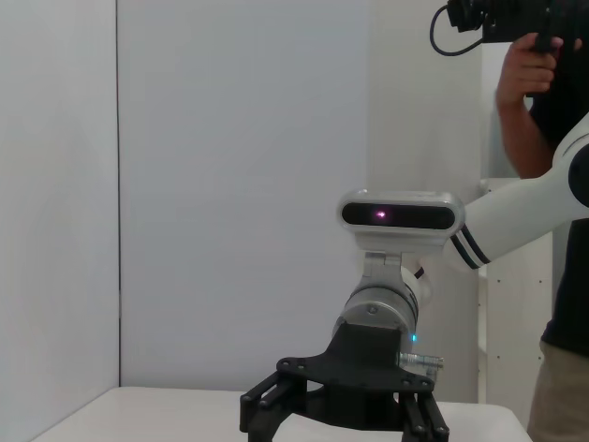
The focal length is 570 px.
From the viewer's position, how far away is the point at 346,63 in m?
0.830

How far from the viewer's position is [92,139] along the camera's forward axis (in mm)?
792

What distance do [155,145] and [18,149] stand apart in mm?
252

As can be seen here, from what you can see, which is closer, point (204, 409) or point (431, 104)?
point (204, 409)

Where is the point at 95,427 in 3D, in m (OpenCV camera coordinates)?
(-0.252, 0.262, 0.727)

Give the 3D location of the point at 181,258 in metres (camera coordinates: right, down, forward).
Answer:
(-0.174, 0.058, 0.872)

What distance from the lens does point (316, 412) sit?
0.347 m

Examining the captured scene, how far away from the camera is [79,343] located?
0.767 meters

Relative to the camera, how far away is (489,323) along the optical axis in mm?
1658

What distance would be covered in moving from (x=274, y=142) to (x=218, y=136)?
0.085 meters

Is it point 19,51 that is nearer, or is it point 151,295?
point 19,51

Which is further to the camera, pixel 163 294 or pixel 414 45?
pixel 414 45

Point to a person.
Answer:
(557, 137)

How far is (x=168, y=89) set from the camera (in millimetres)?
856

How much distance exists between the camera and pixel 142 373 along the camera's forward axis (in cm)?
89.6

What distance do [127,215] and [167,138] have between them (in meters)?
0.134

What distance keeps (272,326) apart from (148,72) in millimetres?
426

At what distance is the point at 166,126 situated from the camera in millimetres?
859
